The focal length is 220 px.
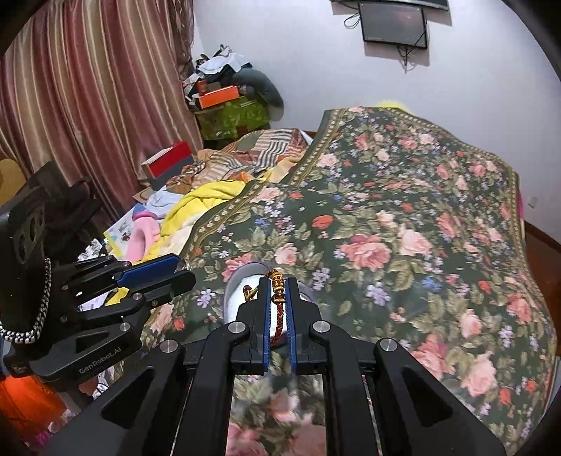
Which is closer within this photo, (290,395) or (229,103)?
(290,395)

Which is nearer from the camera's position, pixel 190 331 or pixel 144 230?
pixel 190 331

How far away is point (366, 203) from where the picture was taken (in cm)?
33.5

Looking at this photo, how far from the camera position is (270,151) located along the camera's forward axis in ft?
3.38

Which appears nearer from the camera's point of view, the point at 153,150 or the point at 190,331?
the point at 190,331

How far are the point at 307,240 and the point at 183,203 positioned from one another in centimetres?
36.4

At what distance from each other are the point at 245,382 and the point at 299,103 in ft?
5.72

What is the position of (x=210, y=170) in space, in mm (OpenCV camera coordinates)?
(-262, -257, 858)

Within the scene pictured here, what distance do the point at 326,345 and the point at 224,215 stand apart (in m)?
0.34

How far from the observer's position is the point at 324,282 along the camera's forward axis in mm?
252

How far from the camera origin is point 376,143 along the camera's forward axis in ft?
1.84

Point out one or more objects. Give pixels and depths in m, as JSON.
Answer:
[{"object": "red box", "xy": [168, 161], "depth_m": 1.063}]

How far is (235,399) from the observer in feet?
0.55

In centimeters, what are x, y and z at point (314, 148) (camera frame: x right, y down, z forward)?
(12.1, -24.3, 59.5)

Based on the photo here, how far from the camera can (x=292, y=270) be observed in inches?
11.02

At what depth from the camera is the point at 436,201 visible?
34.4 centimetres

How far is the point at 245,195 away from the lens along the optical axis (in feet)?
1.41

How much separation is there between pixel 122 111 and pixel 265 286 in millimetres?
1844
